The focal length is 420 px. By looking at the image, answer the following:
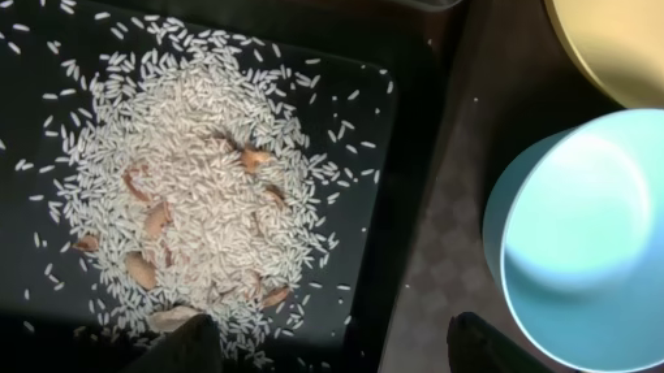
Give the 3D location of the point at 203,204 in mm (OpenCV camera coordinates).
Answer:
(-62, 9, 204)

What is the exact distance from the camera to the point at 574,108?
219mm

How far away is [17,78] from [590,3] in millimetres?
277

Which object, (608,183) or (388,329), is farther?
(608,183)

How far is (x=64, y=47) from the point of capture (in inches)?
7.57

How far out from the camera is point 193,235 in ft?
0.68

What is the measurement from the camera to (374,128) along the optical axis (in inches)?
8.32

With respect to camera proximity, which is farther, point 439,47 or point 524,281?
point 524,281

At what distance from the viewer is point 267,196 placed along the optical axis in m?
0.21

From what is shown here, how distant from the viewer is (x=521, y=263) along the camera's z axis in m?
0.23

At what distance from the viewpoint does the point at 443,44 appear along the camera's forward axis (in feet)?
0.68

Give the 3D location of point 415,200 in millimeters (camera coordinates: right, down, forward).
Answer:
(38, 6, 190)

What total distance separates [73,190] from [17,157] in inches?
1.14

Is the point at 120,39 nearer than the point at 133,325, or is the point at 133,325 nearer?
the point at 120,39

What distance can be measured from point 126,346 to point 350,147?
0.507 feet

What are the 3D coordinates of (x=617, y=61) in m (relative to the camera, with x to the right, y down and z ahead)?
(0.147, -0.064, 0.216)

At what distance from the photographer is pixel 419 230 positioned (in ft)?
0.73

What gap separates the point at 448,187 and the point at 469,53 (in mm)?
68

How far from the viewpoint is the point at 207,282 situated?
0.21 meters

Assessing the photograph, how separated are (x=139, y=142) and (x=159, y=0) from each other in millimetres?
65

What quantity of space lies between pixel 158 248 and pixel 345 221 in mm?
94
